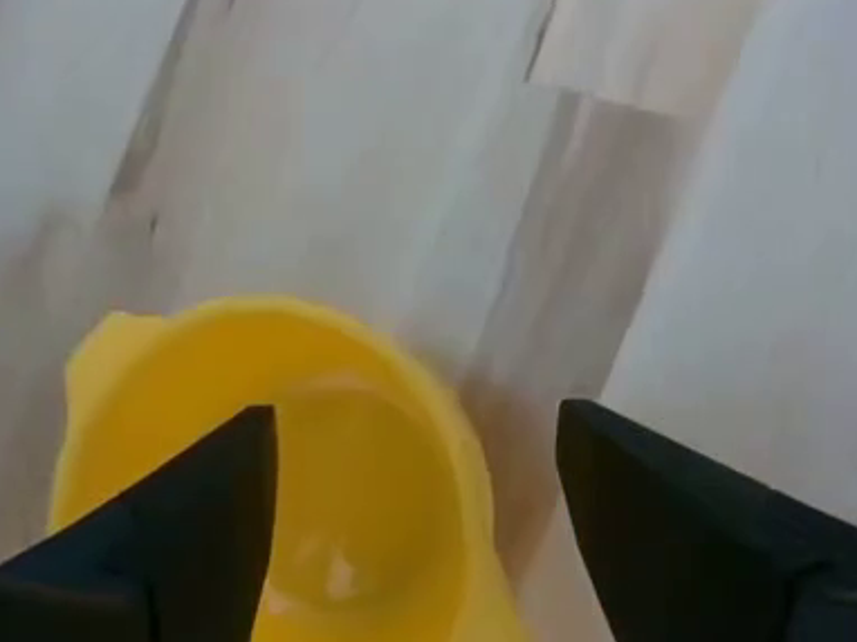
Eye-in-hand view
Could you tell me the side and height adjustment to line the gripper up with the yellow cup at (389, 625)? 0.2 cm left / 5.8 cm down.
How far must I push the gripper forward so the fingertips line up with the yellow cup at (389, 625)? 2.3 cm.
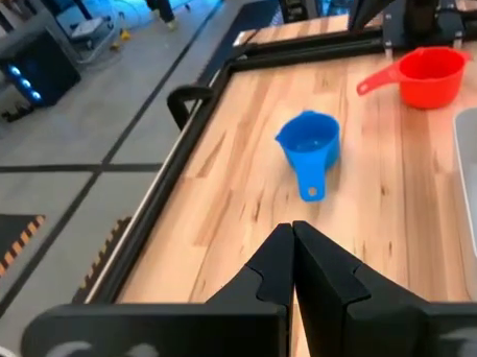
How far must I push the gripper forward so the fingertips line up with the blue measuring cup at (308, 138)? 37.8 cm.
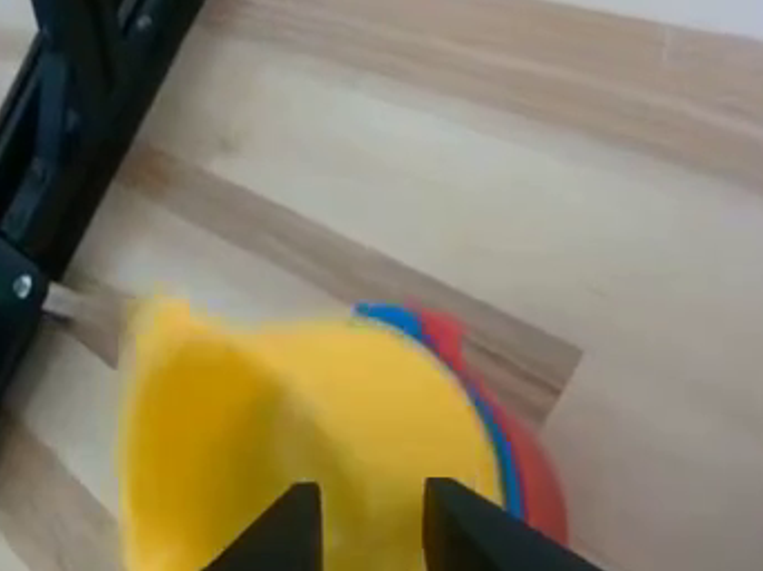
How far must I push the gripper forward so the fingertips line up with the yellow cup at (329, 413)? 2.4 cm.
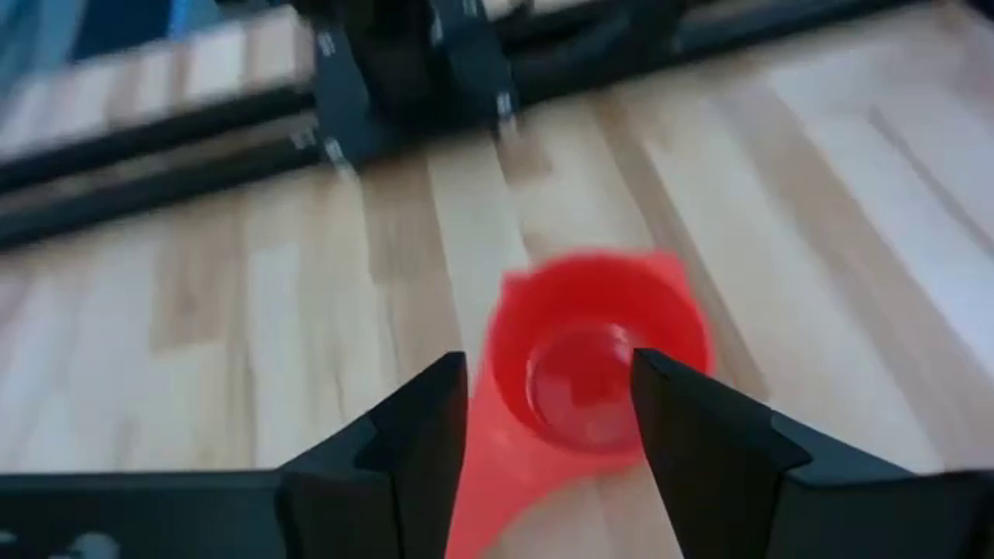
How far must I push the gripper forward so the fingertips line up with the red cup at (601, 303)? 11.8 cm.
